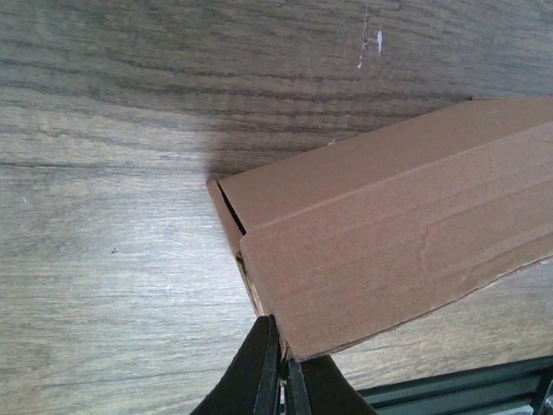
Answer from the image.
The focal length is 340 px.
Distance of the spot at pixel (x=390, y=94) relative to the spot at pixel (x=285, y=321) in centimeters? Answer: 17.0
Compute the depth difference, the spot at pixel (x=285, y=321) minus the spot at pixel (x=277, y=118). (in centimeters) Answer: -10.8
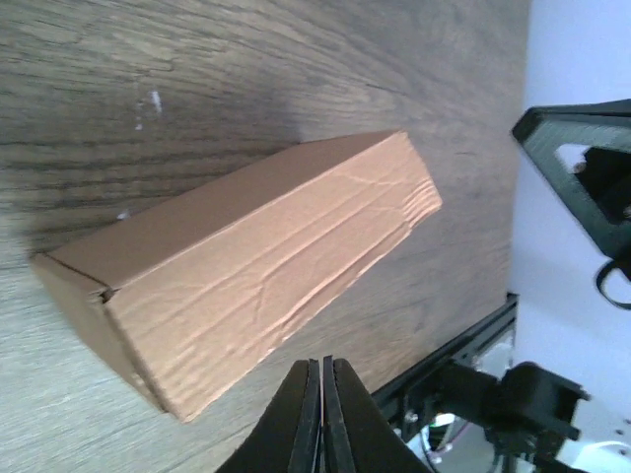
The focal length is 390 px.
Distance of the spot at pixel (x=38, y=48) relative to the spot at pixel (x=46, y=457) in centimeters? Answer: 19.3
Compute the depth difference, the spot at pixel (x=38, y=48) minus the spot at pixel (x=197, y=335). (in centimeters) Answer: 3.3
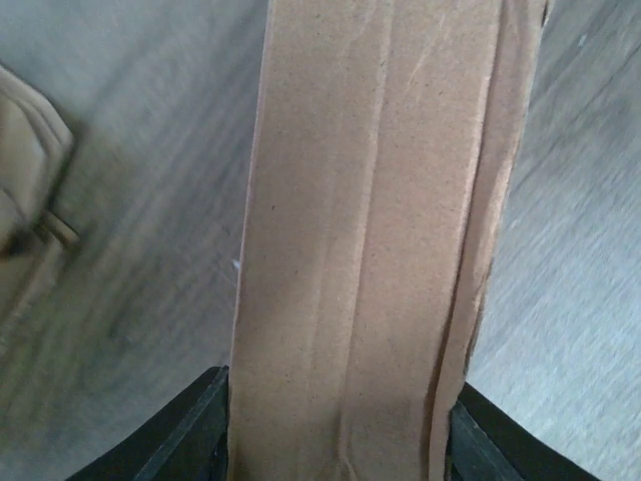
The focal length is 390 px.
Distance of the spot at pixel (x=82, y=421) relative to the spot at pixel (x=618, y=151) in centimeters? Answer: 32.9
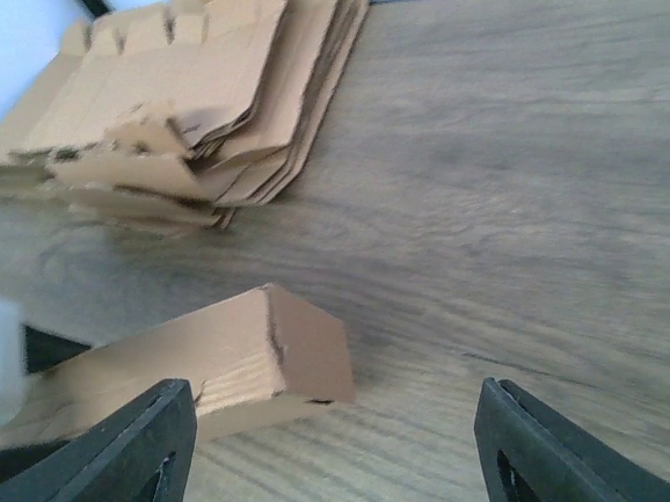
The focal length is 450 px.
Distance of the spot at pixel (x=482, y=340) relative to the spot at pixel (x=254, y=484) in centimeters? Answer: 17.8
